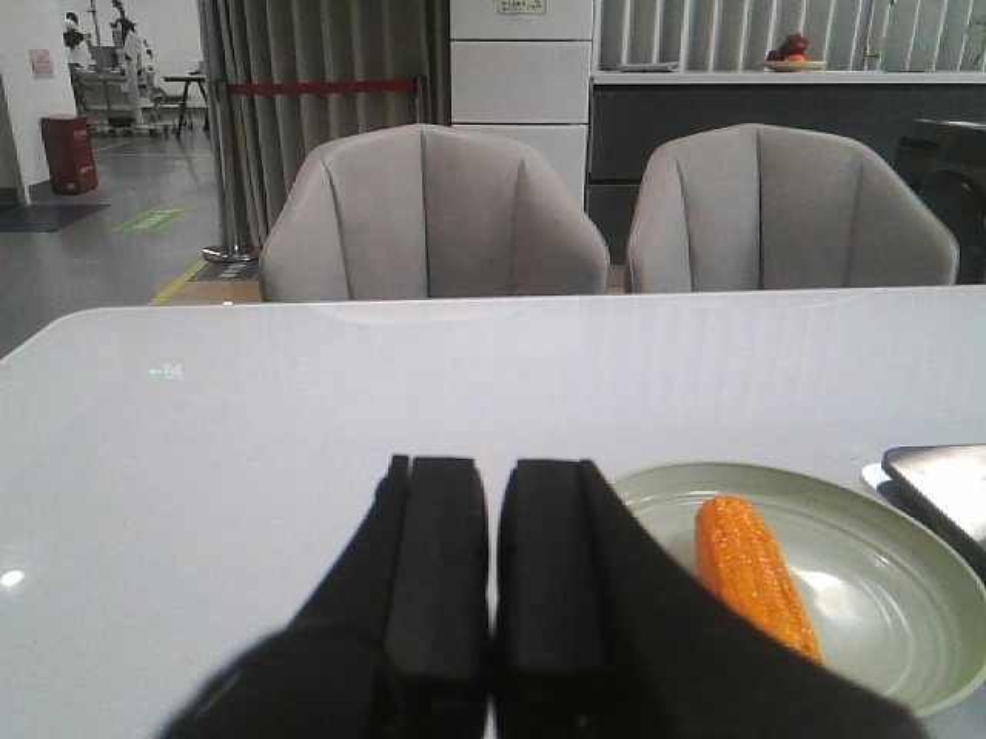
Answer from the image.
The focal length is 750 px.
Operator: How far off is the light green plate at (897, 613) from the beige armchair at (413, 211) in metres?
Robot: Around 0.890 metres.
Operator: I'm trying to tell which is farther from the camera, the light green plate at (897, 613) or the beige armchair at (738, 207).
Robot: The beige armchair.
